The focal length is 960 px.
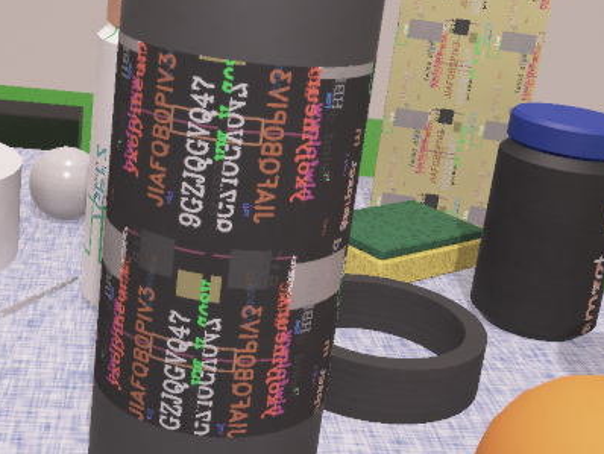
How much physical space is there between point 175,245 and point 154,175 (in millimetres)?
20

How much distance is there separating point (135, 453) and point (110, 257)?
5.9cm

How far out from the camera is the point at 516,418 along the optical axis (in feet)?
0.898

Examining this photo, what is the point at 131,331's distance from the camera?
0.915 feet

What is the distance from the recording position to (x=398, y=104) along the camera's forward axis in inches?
23.80

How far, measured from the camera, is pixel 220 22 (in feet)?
0.794

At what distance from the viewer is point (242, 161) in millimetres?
254

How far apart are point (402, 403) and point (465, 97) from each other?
0.273m

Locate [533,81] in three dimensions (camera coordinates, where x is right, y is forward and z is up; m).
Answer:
(0.142, 0.591, 0.090)

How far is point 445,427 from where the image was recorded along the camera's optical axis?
385 mm

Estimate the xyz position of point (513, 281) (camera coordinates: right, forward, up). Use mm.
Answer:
(101, 467, -26)

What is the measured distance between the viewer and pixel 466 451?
0.370 meters

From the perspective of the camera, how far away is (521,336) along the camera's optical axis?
0.477 meters

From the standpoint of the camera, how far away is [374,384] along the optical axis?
37.6cm

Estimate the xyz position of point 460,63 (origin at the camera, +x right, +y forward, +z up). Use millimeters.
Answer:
(98, 592, 101)
